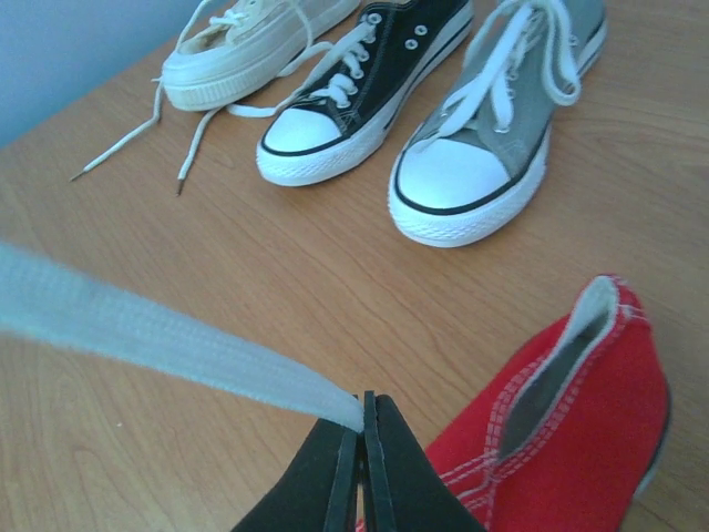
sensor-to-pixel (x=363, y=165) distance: 33.4 cm
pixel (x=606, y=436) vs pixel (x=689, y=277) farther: pixel (x=689, y=277)
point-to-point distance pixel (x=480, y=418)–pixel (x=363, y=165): 22.6 cm
